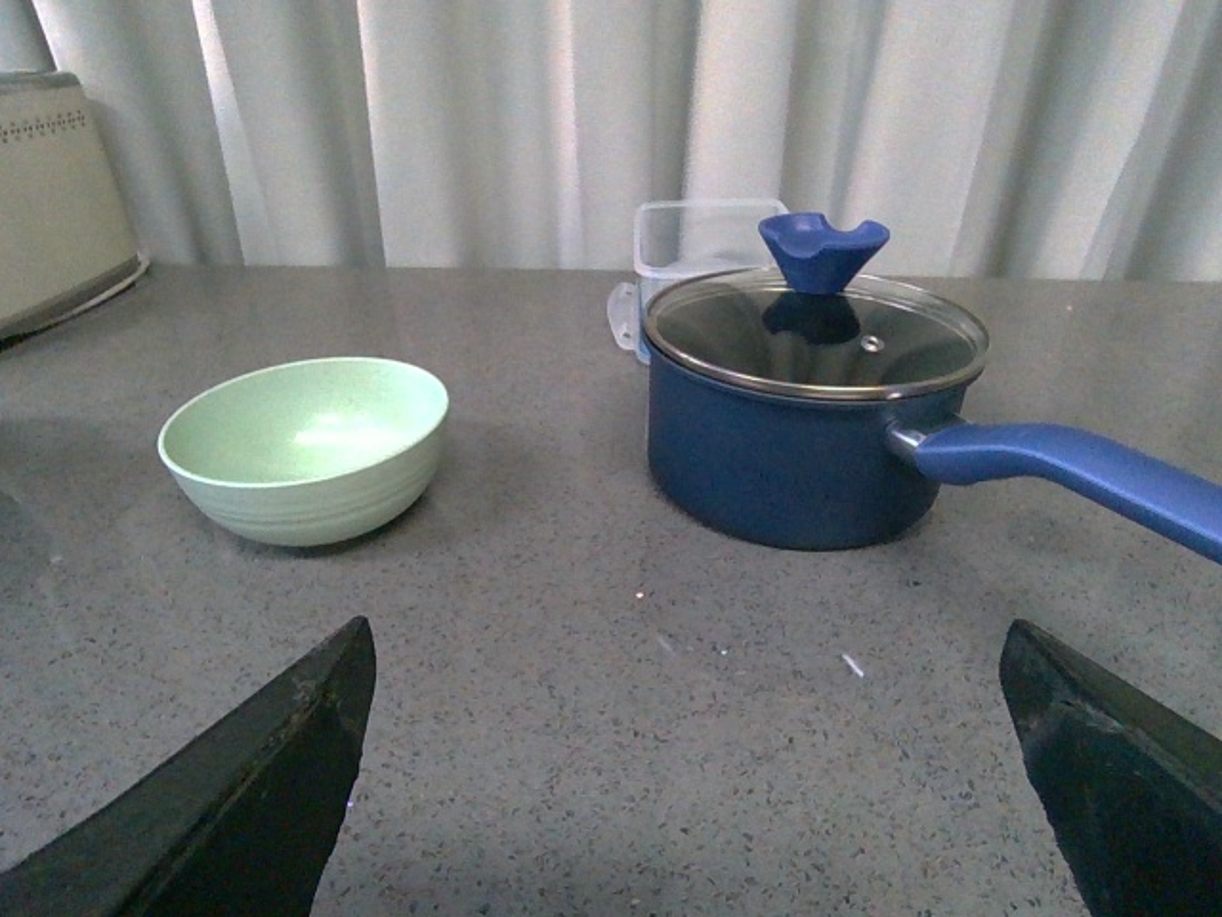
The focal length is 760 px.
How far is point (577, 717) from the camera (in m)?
0.282
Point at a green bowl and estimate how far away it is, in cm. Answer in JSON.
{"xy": [302, 453], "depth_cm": 42.2}
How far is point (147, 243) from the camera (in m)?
0.770
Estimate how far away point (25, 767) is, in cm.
26.3
